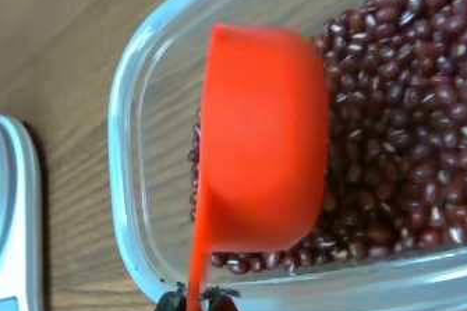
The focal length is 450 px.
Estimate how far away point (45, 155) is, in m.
0.37
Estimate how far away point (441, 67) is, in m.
0.14
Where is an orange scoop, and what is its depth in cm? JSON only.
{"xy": [262, 145], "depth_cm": 9.6}
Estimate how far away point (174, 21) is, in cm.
17.3
